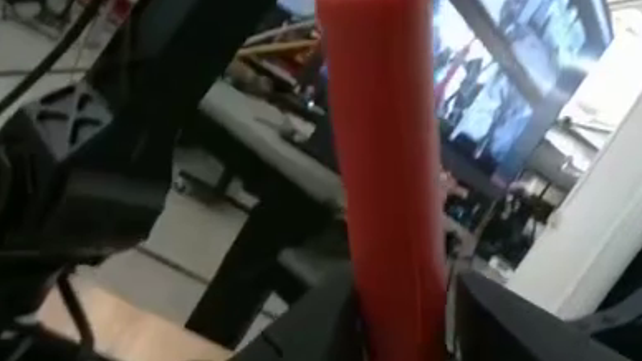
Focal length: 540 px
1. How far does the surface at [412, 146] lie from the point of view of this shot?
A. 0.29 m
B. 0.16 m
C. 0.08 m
C
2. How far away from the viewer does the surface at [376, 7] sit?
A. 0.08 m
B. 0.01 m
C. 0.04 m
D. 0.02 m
A
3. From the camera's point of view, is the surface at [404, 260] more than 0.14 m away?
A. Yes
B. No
B
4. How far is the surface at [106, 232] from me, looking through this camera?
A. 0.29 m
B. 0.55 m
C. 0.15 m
A
